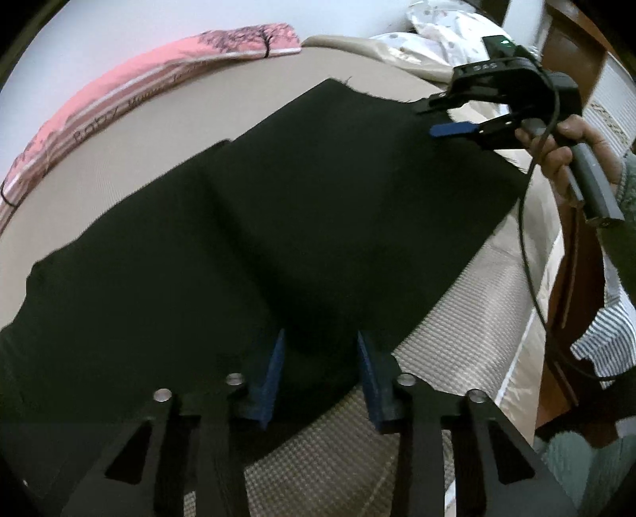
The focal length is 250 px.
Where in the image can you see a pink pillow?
[158,80]

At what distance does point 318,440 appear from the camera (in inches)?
3.86

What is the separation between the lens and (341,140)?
7.79 inches

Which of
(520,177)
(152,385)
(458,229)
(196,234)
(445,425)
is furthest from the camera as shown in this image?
(520,177)

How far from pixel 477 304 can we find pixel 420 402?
0.107 metres

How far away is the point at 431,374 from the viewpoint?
4.50 inches

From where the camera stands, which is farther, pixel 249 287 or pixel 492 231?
pixel 492 231

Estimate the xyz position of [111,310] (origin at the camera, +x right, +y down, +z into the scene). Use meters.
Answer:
(-0.137, 0.027, 0.115)

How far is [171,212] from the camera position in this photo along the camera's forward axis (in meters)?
0.150

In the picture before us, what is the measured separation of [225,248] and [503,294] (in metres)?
0.195

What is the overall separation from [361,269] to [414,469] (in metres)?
0.111

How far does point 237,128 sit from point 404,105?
0.209m

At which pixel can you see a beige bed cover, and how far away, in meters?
(131, 158), 0.193 meters

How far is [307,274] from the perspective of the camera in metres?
0.133

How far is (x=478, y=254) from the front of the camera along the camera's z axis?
159mm

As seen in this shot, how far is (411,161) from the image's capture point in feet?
0.637

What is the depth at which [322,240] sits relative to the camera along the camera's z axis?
5.70 inches

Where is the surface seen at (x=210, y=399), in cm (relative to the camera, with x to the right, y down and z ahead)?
(-3.4, 4.0, 6.2)

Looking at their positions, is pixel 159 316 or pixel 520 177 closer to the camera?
pixel 159 316
